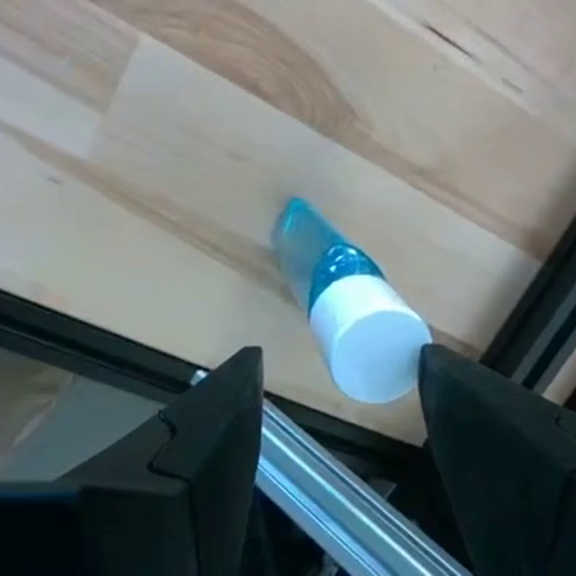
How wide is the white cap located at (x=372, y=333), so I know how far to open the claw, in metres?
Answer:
0.028 m
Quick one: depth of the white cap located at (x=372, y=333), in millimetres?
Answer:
104 mm
